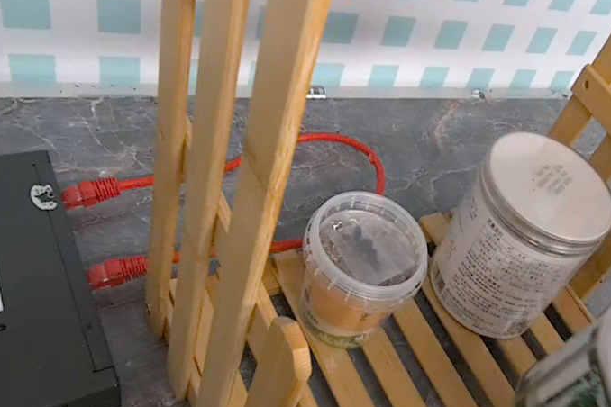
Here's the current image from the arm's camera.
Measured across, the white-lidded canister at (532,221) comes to 78 millimetres.
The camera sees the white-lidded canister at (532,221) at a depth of 336 millimetres.
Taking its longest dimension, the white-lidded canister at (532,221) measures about 127 millimetres.
